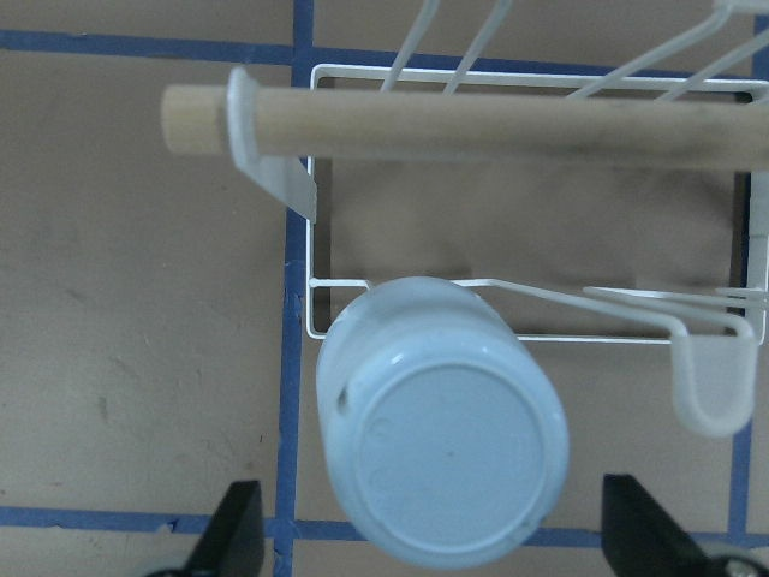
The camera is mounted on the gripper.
Prompt: The IKEA cup at (443, 463) is the target. How far do I shift sideways and vertically to align? A rough figure will do.
Response: right 1 mm; up 22 mm

Prompt: Quick one: depth of the IKEA cup at (443, 463)? A rough figure will do.
Response: 126 mm

